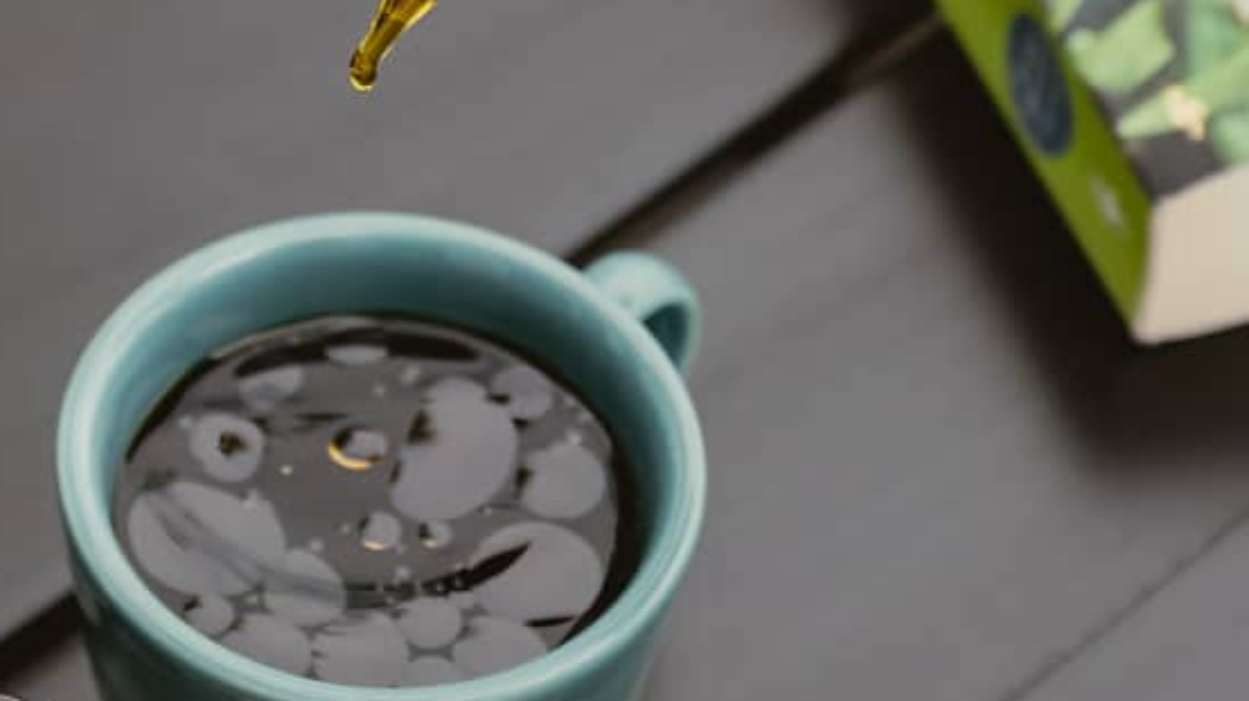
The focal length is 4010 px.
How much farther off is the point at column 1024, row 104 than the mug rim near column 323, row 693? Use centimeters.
Roughly 13.5 cm
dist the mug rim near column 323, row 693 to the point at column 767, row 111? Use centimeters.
Roughly 16.7 cm
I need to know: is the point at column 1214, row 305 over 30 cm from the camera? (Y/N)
Y
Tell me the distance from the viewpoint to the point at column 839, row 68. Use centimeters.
Roughly 66.4 cm
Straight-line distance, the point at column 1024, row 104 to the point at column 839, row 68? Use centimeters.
Roughly 3.2 cm
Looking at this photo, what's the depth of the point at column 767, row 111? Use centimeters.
Roughly 65.3 cm
